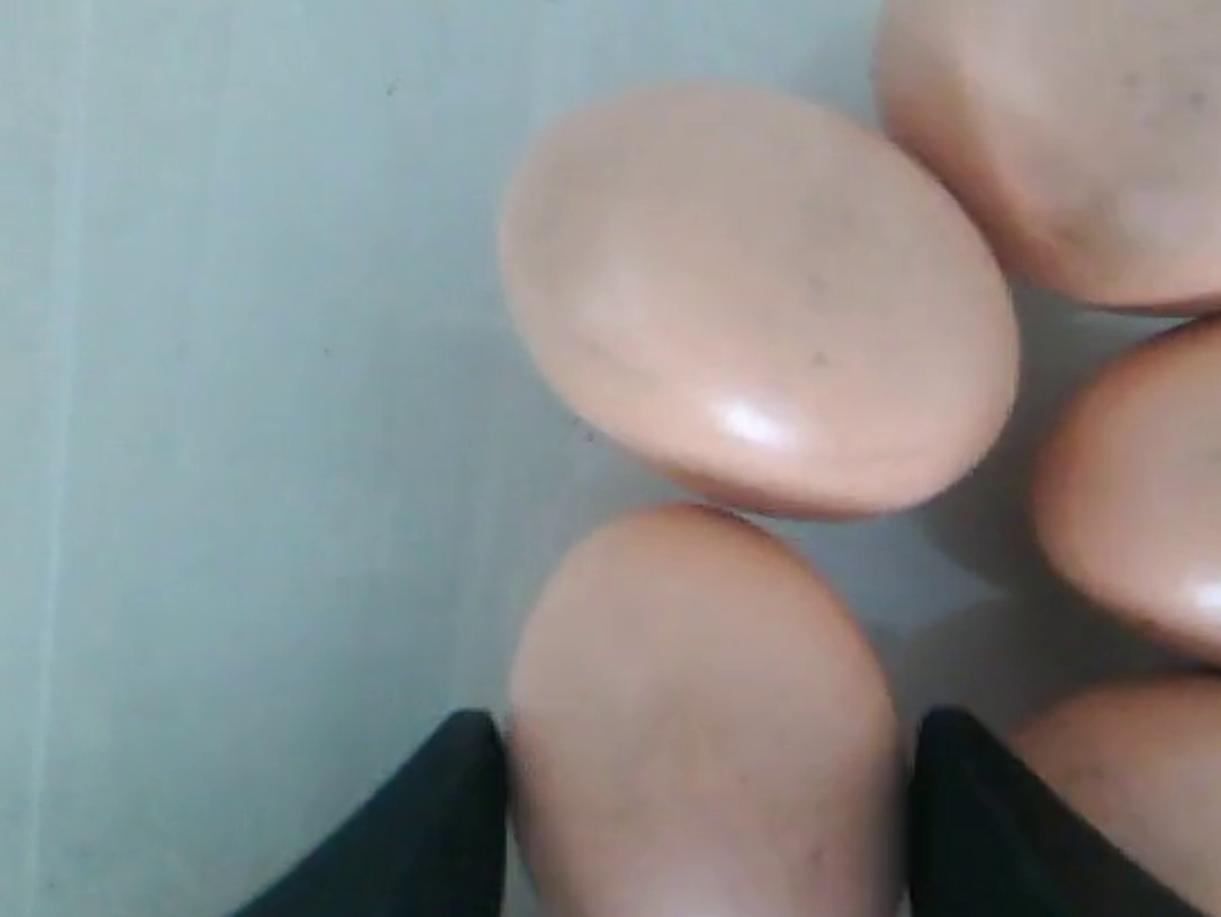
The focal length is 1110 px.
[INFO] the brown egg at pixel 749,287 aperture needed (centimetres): 3.9
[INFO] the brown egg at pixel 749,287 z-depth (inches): 4.1
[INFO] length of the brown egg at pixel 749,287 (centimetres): 5.6
